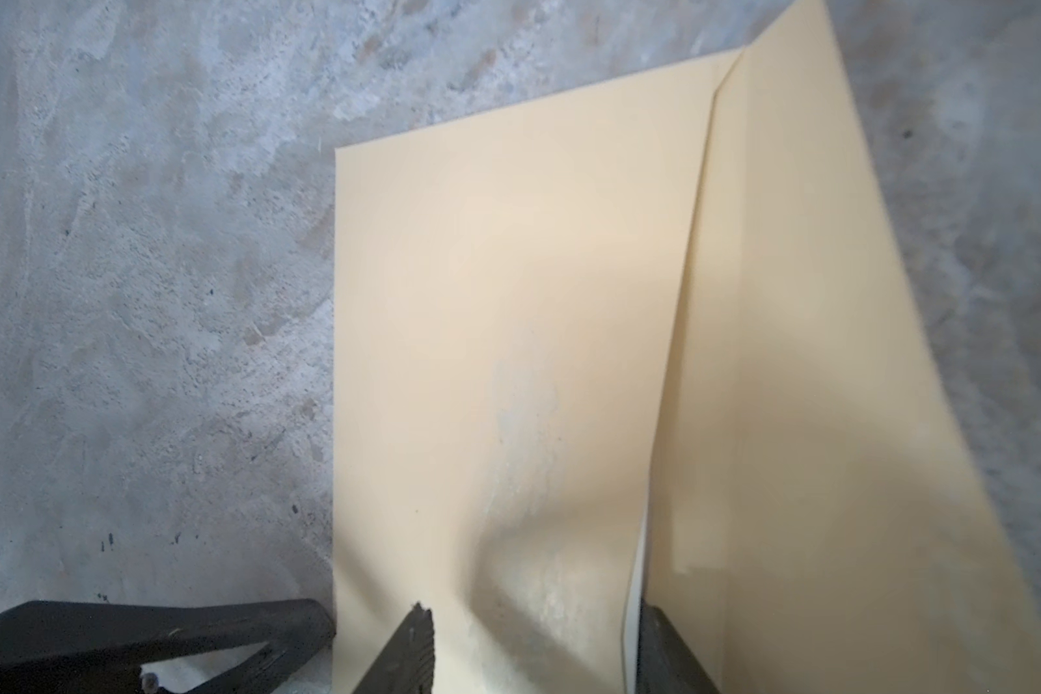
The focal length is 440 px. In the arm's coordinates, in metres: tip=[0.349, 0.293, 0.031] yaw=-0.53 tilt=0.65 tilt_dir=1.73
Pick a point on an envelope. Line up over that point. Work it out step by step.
Envelope: pixel (639, 399)
Spot straight below the gripper: (546, 613)
Offset right in the picture ~ 0.022 m
Offset up in the picture ~ 0.048 m
Picture right, in the arm's axes = (cos(yaw), sin(yaw)) = (cos(-0.53), sin(-0.53)) = (0.863, -0.506)
Picture up, in the arm's axes = (-sin(yaw), cos(yaw)) = (0.506, 0.863)
Move = offset right * picture right + offset up * picture up = 0.022 * (0.863, -0.506) + 0.048 * (0.506, 0.863) = (0.043, 0.030) m
Target = tip + move = (0.349, 0.293) + (0.043, 0.030) = (0.392, 0.323) m
Length of the move = sqrt(0.043**2 + 0.030**2) = 0.052 m
Lined up to begin with (within 0.02 m)? 0.052 >= 0.02, so no
